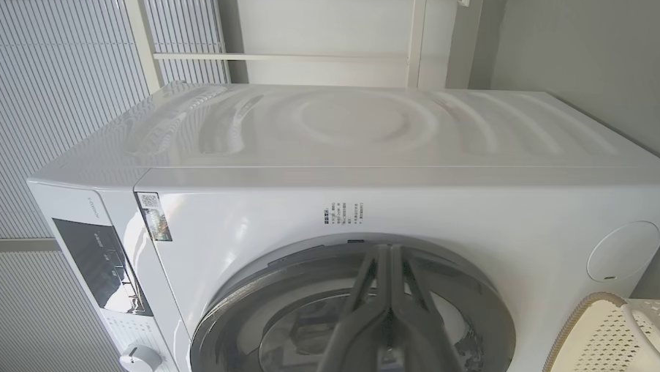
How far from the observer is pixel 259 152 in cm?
43.0

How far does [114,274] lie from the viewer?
461mm

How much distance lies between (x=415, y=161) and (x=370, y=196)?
70 mm

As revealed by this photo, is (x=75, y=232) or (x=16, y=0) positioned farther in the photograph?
(x=16, y=0)

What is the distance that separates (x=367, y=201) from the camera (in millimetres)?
394

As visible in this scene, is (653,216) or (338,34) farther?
(338,34)

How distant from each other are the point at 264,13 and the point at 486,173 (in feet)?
2.47

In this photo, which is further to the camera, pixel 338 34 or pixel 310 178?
pixel 338 34

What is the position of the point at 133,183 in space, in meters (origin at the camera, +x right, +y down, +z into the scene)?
(-0.205, -0.002, 0.399)

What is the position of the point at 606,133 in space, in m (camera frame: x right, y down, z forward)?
(0.386, -0.074, 0.456)

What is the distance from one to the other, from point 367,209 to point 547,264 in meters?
0.26

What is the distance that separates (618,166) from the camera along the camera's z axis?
387 mm

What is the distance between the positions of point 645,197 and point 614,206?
38 millimetres

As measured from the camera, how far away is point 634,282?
44.5 cm

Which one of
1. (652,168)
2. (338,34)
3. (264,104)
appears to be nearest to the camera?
(652,168)

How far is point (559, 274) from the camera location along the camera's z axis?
0.44 metres

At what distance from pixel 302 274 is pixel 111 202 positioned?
215 mm

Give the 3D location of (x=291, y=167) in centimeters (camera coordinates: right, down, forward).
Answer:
(-4.3, -2.0, 40.8)

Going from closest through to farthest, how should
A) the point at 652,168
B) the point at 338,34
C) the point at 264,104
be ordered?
the point at 652,168 < the point at 264,104 < the point at 338,34

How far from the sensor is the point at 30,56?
1.06m

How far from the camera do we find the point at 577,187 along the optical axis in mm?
372

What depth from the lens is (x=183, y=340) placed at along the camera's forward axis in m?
0.52

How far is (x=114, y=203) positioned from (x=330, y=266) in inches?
9.40
